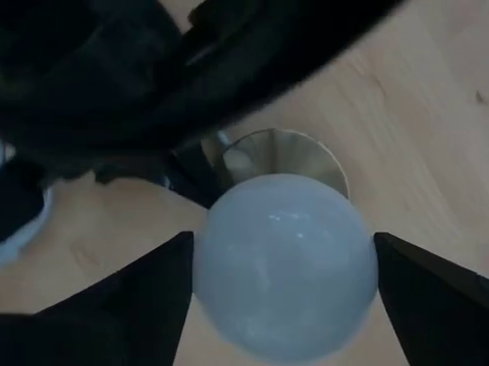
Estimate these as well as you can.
Q1. Is the lightbulb at a distance of less than 0.03 m from the tips of the gripper fingers?
A1. Yes

